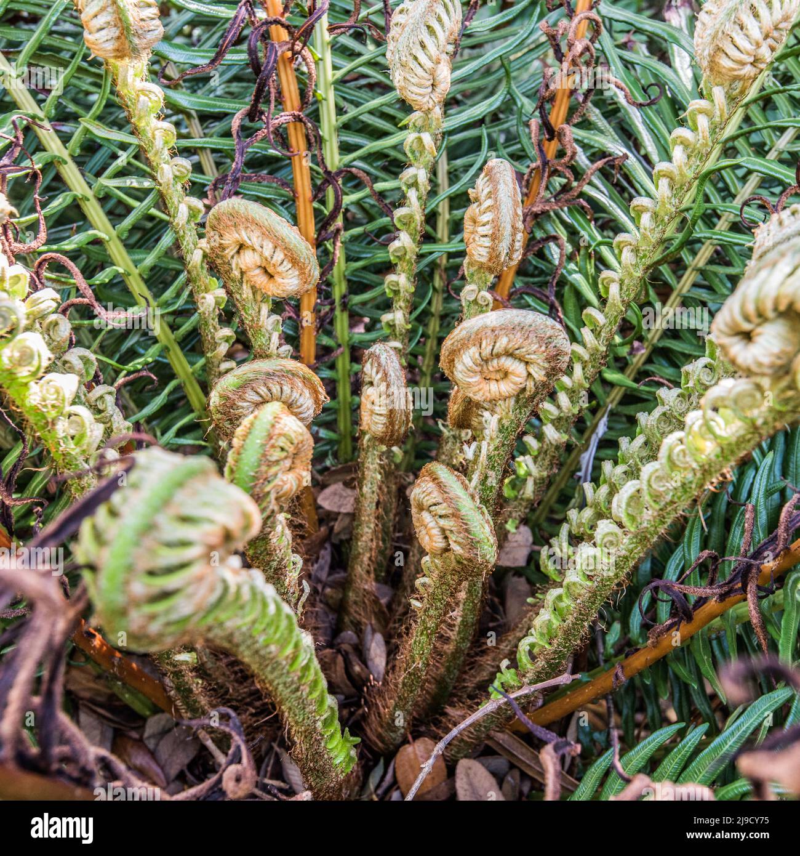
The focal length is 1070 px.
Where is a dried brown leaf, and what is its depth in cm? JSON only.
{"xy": [415, 763], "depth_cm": 34.5}
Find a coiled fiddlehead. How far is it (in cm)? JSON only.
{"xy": [210, 595], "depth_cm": 21.6}
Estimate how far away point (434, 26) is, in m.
0.296
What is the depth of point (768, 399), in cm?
22.8
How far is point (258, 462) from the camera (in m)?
0.246
